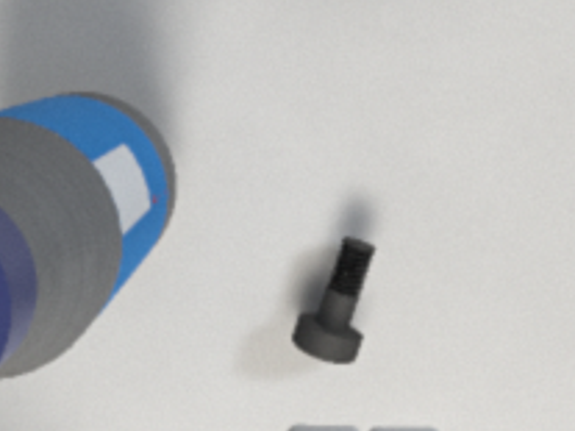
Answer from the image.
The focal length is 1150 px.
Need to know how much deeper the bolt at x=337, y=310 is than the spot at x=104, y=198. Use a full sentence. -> From the camera, the bolt at x=337, y=310 is more distant than the spot at x=104, y=198 by 63 millimetres.
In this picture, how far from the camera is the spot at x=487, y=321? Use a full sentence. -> The camera's distance to the spot at x=487, y=321 comes out to 261 millimetres.
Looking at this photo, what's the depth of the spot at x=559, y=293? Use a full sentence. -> The scene depth at the spot at x=559, y=293 is 259 millimetres.
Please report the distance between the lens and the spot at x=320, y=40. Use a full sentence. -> From the viewpoint of this photo, the spot at x=320, y=40 is 252 millimetres away.
